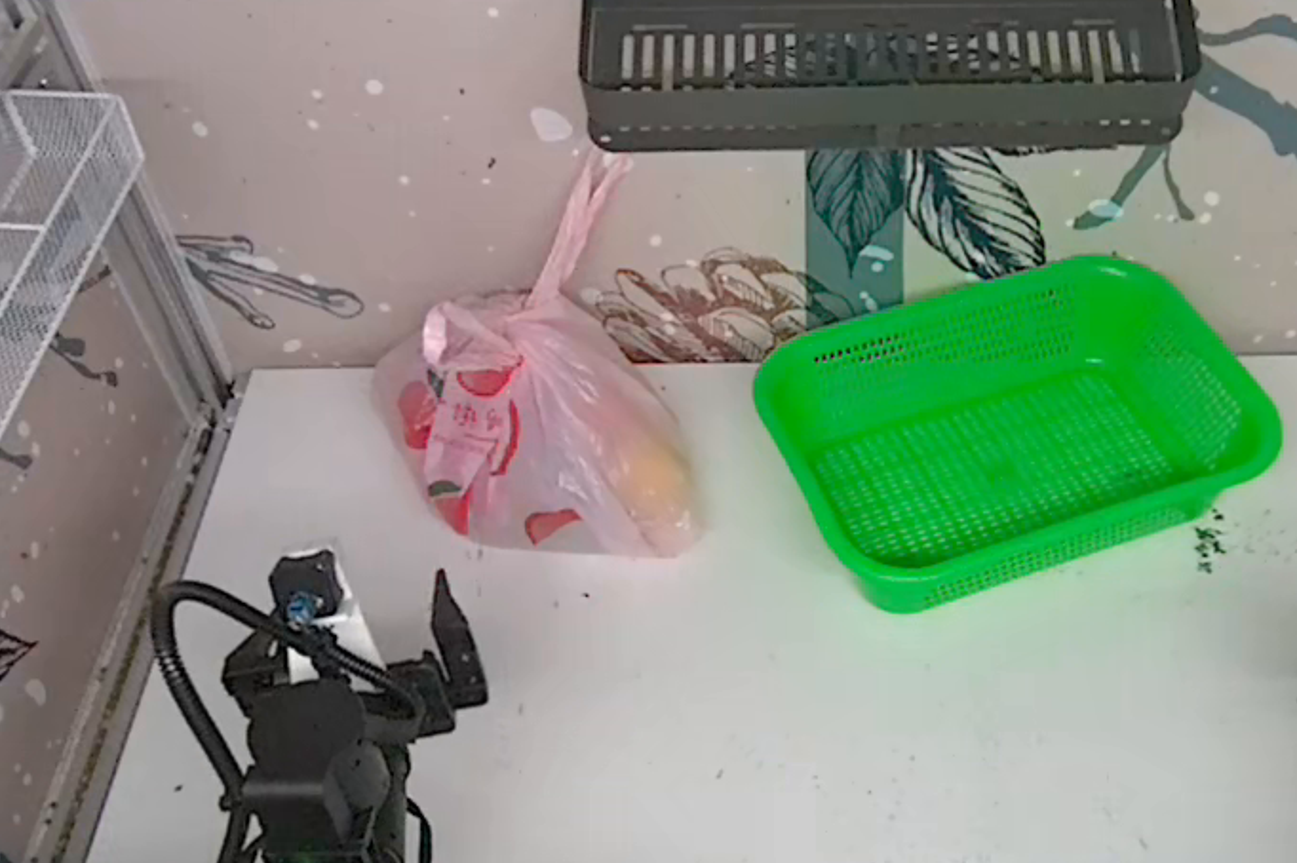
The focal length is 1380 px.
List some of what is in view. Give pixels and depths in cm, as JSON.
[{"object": "white wire mesh shelf", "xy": [23, 183], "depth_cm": 94.7}]
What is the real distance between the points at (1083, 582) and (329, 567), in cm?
59.6
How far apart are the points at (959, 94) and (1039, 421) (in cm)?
29.4
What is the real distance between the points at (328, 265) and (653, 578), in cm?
42.3
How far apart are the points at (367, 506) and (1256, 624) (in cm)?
73.6
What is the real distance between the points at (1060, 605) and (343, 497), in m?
0.61
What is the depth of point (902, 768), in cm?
99.4
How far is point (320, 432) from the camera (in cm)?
122.3
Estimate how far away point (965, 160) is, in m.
1.15
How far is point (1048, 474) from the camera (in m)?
1.17
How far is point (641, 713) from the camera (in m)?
1.07
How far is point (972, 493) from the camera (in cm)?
115.7
